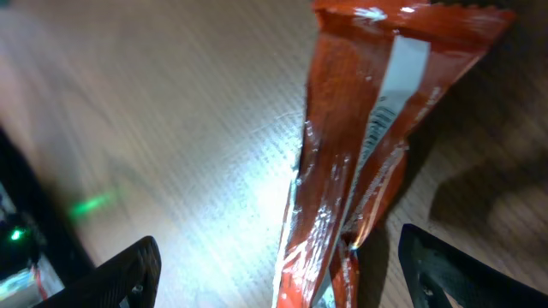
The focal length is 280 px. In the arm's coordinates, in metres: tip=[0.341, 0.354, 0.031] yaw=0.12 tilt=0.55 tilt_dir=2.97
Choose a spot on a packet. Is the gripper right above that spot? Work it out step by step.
Packet: at (400, 46)
Spot straight below the gripper: (284, 241)
Offset right in the picture ≈ 0.031 m
Offset up in the picture ≈ 0.067 m
Picture right, in the arm's axes = (cos(yaw), sin(yaw)) = (cos(0.12), sin(0.12)) = (0.993, 0.120)
Picture up, in the arm's axes = (-sin(yaw), cos(yaw)) = (-0.120, 0.993)
Move = offset right · picture right + offset up · picture up = 0.031 · (0.993, 0.120) + 0.067 · (-0.120, 0.993) = (0.023, 0.070) m
Target = tip + move = (0.341, 0.354) + (0.023, 0.070) = (0.364, 0.424) m
Distance to move = √(0.023² + 0.070²) = 0.074 m
Lined up (within 0.02 m)? 0.074 ≥ 0.02, so no
